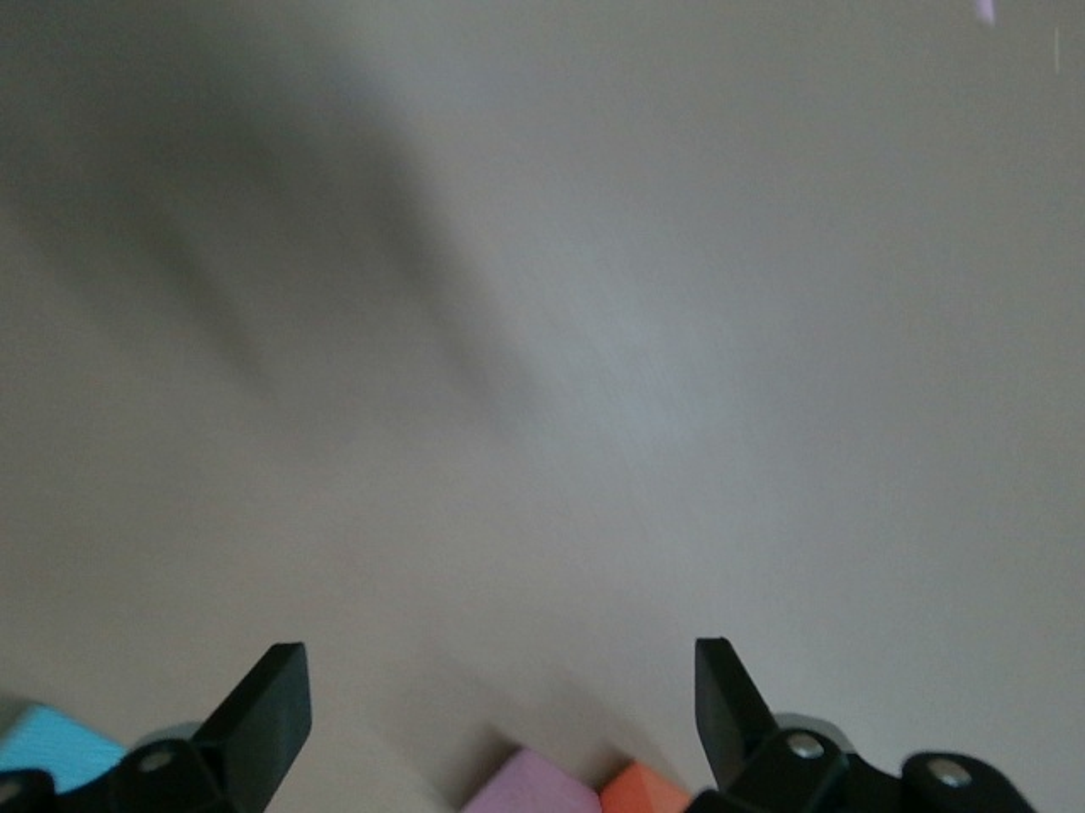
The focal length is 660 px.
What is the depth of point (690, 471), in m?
0.34
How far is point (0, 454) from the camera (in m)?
0.29
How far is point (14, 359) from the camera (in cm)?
28.3
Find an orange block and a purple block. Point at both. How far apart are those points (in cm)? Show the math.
Orange block: pixel (638, 778), depth ≈ 37.6 cm
Purple block: pixel (529, 783), depth ≈ 37.6 cm
Offset in the image plane ≈ 6.3 cm
Depth offset = 37.6 - 37.6 = 0.0 cm
Distance = √(offset in the image plane² + depth offset²) = √(6.3² + 0.0²) = 6.3 cm
